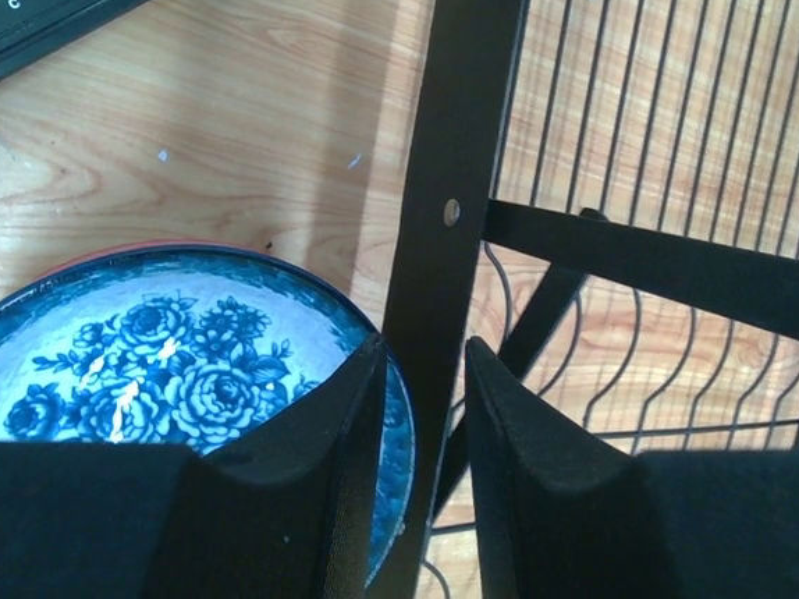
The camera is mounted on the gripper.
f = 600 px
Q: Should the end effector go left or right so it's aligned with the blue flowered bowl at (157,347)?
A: Left.
